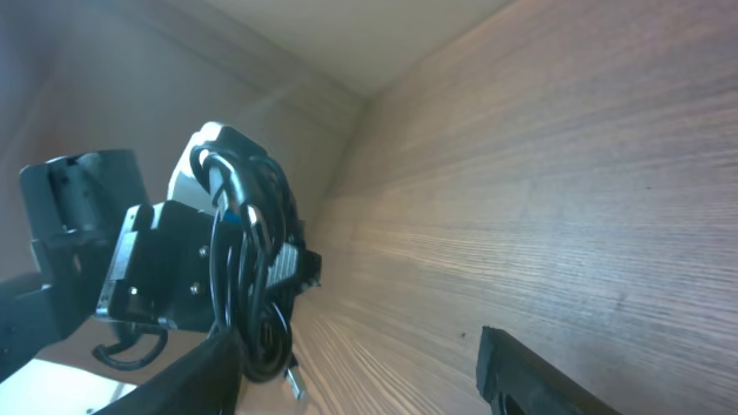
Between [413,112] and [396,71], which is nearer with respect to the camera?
[413,112]

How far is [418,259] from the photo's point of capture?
0.462 m

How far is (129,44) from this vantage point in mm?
784

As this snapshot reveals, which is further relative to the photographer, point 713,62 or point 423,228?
point 423,228

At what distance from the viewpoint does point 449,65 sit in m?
0.610

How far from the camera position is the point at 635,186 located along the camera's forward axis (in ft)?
0.876

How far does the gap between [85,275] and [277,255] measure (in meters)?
0.168

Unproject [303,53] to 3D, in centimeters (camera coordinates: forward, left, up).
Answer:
(87.1, 15.0, 35.4)

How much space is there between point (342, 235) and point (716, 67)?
1.822 ft

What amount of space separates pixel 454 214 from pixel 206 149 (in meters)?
0.285

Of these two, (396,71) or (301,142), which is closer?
(396,71)

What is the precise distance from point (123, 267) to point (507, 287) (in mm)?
282

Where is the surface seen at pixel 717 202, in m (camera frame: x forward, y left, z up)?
(0.221, -0.202, 0.003)

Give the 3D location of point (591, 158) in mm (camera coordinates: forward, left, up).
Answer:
(307, -180, 40)

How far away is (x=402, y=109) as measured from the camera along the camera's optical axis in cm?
70.9

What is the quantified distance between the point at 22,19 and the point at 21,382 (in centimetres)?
198.1

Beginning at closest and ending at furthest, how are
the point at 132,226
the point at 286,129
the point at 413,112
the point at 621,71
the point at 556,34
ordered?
the point at 132,226 < the point at 621,71 < the point at 556,34 < the point at 413,112 < the point at 286,129

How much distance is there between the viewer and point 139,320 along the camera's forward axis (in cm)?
19.8

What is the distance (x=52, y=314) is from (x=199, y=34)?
0.761 meters

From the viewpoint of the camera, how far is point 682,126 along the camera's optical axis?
25.6 cm

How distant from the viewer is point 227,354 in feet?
0.271

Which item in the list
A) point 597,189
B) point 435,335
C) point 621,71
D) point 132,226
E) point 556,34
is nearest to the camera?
point 132,226

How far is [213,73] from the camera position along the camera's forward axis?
83.5 centimetres
